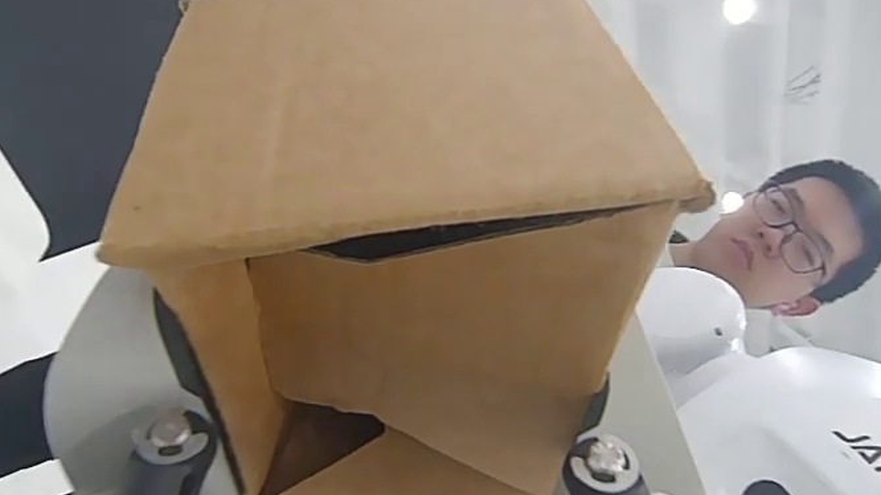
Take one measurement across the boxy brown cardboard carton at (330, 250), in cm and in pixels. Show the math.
Actual span ≈ 7.7 cm
Endpoints: (104, 260), (667, 236)
Apparent span = sqrt((667 - 104)^2 + (260 - 236)^2) = 564 px
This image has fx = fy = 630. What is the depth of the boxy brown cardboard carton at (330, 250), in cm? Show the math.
Distance = focal length * actual span / apparent span = 630 * 7.7 / 564 = 8.6 cm
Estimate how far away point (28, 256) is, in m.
0.594
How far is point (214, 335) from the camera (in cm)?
10.1
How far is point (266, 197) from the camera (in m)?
0.084
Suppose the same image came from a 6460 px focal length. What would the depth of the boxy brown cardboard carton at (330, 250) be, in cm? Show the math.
Distance = focal length * actual span / apparent span = 6460 * 7.7 / 564 = 88.2 cm
